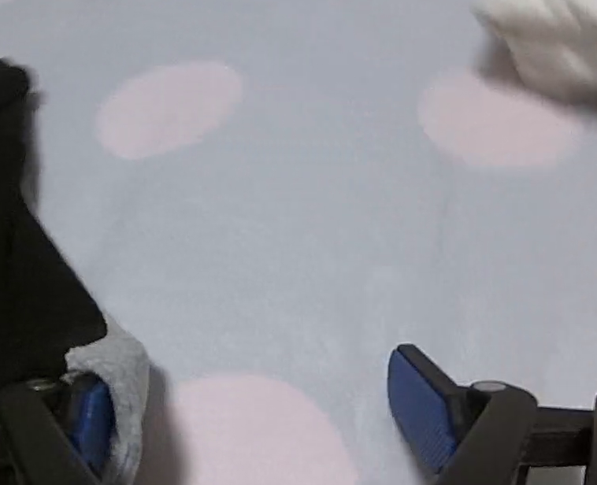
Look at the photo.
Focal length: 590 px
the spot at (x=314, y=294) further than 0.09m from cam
Yes
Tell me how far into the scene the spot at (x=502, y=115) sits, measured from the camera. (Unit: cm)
23.1cm
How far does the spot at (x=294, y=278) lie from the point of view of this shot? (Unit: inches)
7.5in
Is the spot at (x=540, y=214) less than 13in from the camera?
Yes
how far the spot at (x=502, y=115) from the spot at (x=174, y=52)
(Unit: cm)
17.1cm
